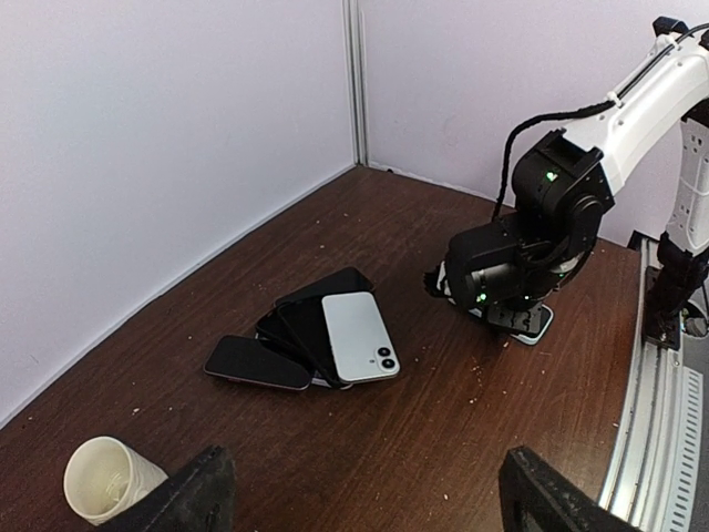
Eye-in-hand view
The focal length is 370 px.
Question: Not the pixel distance, the real one: how far is the paper cup seen at (x=105, y=479) from the black phone seen at (x=257, y=361) in m? Digits only.
Answer: 0.240

Question: Of the two, the spot at (x=223, y=31) and the paper cup seen at (x=105, y=479), which is closest to the camera?
Answer: paper cup seen at (x=105, y=479)

Question: Find the real distance, not the image one, between the spot at (x=156, y=144) and the spot at (x=332, y=273). Answer in m. Digits only.
Answer: 0.366

Question: Camera distance of the black phone seen at (x=257, y=361) in m? Digits only.
Answer: 0.451

Question: Can you tell how far the spot at (x=626, y=116) is from the camera in m? Digits only.
Answer: 0.235

Question: For this image, determine the depth of the spot at (x=587, y=233). Answer in m. Digits only.
Answer: 0.267

